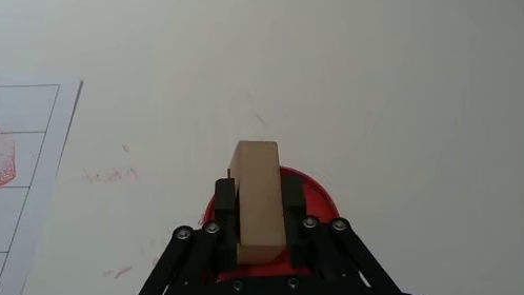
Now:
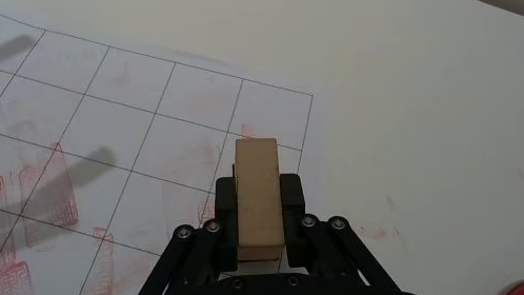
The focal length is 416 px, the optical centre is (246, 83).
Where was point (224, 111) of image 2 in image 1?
out of view
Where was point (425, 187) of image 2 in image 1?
[160, 133]
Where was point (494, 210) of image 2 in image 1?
[222, 136]
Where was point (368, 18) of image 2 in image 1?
[115, 13]
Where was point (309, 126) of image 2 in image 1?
[55, 110]
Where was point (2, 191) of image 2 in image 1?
out of view
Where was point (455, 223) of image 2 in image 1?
[186, 155]
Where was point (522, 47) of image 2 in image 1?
[249, 6]
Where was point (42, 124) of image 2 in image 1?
out of view
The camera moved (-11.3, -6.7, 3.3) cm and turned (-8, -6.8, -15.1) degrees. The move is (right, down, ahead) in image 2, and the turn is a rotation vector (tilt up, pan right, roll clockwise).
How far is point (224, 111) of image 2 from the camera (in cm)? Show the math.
Match in image 1: out of view, so can't triangulate
Depth by eye: about 22.0 cm
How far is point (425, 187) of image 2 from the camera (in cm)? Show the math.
Match in image 1: (160, 133)
Lens distortion: small
Corrected for the turn = (160, 133) rotated by (8, 6.8, 15.1) degrees = (208, 58)
Disparity in x = 208 - 425 = -217 px
Pixels from centre = 208 - 246 = -38 px
Depth = (focal length * move right - pixels from centre * move ahead) / disparity = (416 * (-11.3) - (-38) * 3.3) / (-217) = (-4700.8 - (-125.4)) / (-217) = -4575.4 / (-217) = 21.1 cm
